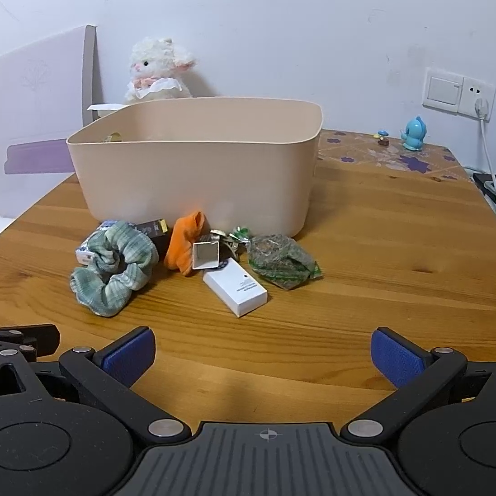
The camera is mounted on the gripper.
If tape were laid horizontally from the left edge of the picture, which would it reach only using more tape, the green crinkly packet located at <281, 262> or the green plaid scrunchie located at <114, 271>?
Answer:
the green crinkly packet
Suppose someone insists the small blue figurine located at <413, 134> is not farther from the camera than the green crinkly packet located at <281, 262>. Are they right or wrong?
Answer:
wrong
